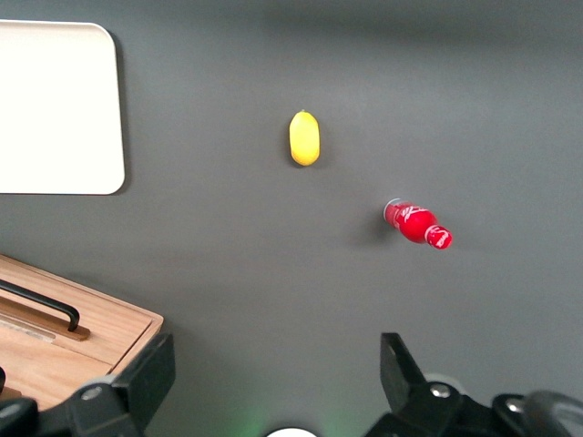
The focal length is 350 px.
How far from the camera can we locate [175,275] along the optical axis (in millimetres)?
617

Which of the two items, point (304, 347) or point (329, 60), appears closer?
point (329, 60)

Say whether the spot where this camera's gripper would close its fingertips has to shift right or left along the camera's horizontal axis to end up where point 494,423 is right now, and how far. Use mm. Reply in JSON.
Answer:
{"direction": "right", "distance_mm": 60}

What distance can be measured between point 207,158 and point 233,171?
1.88 inches

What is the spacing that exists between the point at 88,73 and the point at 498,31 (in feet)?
2.153

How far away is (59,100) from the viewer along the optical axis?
0.556 meters

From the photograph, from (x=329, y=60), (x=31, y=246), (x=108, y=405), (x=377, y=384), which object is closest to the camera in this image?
(x=108, y=405)

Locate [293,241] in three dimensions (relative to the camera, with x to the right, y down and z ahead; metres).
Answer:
(-0.003, 0.040, 0.614)

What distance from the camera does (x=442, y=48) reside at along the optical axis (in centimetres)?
56.0

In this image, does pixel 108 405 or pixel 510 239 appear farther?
pixel 510 239

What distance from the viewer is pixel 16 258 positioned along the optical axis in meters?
0.602

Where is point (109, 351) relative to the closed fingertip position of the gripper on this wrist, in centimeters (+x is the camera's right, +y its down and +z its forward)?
(-24.9, 13.2, 33.0)

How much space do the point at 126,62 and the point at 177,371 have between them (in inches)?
21.51

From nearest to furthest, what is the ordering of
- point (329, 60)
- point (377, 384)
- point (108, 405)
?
1. point (108, 405)
2. point (329, 60)
3. point (377, 384)

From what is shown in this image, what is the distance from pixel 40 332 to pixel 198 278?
0.234 meters

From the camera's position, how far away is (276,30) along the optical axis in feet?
1.793

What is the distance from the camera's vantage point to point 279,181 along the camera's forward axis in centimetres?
59.2

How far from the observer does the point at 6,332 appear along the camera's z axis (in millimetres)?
450

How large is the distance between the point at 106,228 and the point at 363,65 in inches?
20.01

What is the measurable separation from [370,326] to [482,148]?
37.1 cm

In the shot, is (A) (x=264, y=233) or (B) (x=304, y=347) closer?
(A) (x=264, y=233)

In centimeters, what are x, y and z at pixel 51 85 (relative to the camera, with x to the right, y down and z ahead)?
(-38.7, -21.3, 55.1)

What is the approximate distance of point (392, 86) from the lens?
569 millimetres

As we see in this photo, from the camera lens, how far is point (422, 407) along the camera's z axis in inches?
3.52

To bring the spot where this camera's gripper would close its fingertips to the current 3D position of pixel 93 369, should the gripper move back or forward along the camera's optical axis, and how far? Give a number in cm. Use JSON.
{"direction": "forward", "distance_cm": 29.1}

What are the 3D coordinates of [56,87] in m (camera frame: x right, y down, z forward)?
(-0.380, -0.209, 0.552)

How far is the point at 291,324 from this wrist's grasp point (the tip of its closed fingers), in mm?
509
